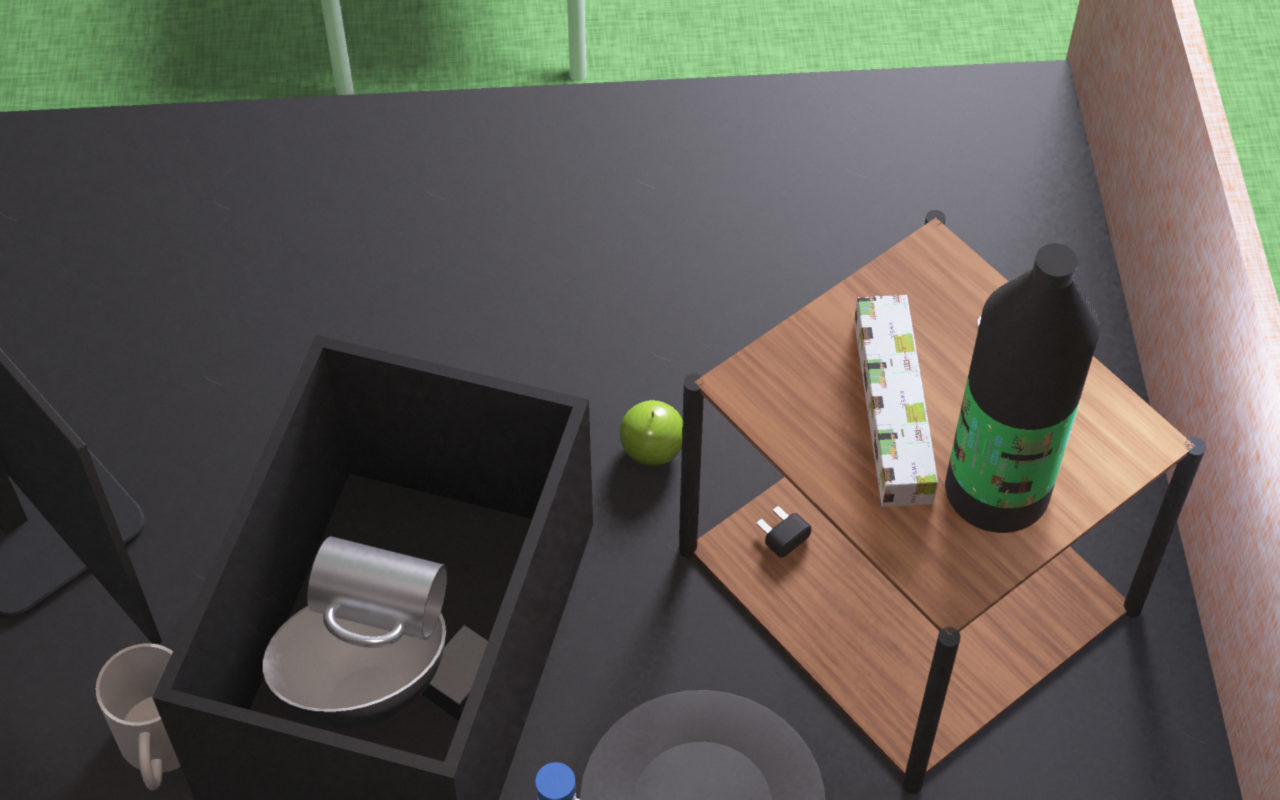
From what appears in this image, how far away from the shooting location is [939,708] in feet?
6.042

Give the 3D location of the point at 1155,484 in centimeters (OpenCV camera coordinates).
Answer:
(51.0, 8.4, 216.9)

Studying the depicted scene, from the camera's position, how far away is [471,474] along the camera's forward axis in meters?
2.106

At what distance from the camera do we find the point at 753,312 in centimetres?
228.7

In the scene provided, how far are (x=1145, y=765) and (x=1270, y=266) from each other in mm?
1559

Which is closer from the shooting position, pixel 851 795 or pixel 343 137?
pixel 851 795

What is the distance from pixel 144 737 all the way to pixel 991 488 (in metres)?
0.769

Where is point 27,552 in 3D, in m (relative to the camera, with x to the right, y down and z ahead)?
(-0.591, 0.147, 2.114)

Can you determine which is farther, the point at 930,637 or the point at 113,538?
the point at 930,637

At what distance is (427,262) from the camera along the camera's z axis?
2323mm

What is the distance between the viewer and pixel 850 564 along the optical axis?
6.924 feet

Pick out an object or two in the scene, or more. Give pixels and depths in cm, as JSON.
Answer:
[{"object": "charger", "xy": [785, 532], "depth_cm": 210.4}, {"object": "mug", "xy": [135, 703], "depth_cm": 202.8}]

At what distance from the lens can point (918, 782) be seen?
1.964 metres

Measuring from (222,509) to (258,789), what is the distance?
13.81 inches

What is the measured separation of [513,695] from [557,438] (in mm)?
240

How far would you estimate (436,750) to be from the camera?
200.6 cm

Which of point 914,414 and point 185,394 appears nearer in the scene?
point 914,414

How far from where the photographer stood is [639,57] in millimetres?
3614
